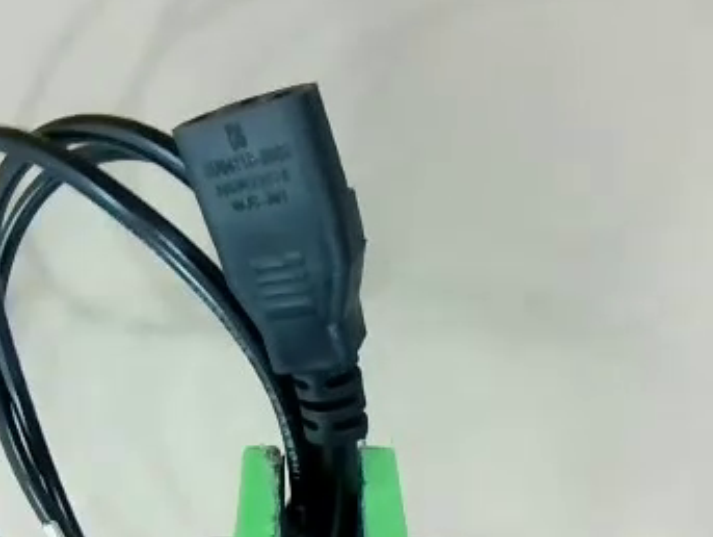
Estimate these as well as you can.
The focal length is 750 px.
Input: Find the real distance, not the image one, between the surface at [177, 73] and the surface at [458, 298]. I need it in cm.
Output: 13.6 cm
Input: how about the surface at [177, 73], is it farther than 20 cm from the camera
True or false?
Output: True
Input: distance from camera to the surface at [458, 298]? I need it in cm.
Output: 29.2 cm
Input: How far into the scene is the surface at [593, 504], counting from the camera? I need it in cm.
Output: 32.4 cm
